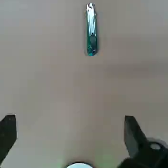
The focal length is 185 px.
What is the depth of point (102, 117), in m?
0.68
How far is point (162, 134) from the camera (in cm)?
69.4
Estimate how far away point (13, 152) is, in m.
0.72
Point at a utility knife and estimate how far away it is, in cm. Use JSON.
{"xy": [90, 29], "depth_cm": 60.4}
